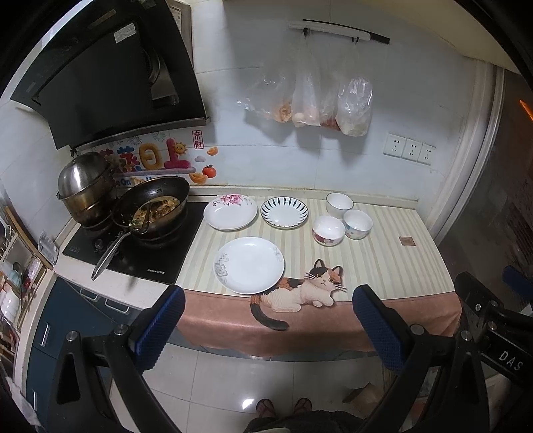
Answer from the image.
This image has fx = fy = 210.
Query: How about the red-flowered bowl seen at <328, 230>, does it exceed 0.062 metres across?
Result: Yes
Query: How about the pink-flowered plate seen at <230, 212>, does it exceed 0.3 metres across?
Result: No
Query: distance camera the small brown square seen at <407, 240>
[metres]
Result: 0.726 metres
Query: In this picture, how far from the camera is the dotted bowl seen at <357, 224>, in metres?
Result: 0.735 metres
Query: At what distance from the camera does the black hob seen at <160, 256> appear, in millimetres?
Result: 662 millimetres
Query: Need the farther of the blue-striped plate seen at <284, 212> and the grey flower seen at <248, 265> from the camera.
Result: The blue-striped plate
